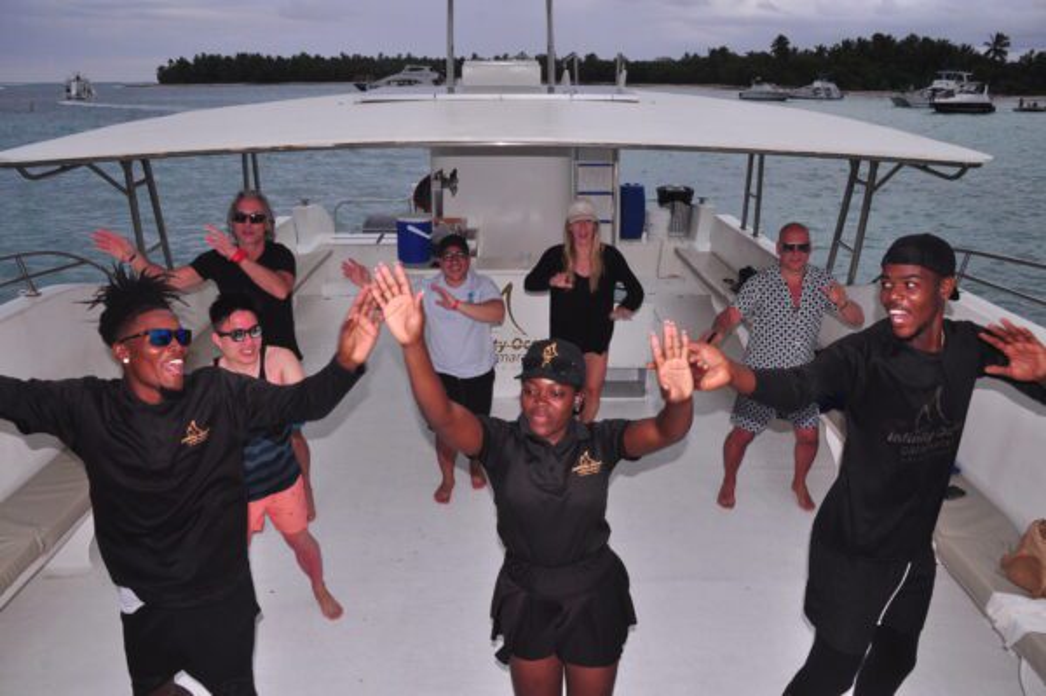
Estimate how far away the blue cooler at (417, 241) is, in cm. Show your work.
Edges: (414, 217), (414, 266)
Physical size ≈ 39.0 cm
Size in the image = 266 − 217 = 49 px
Focal length ≈ 830 px
Depth = focal length × physical size / size in the image = 830 × 39.0 / 49 = 660.6 cm
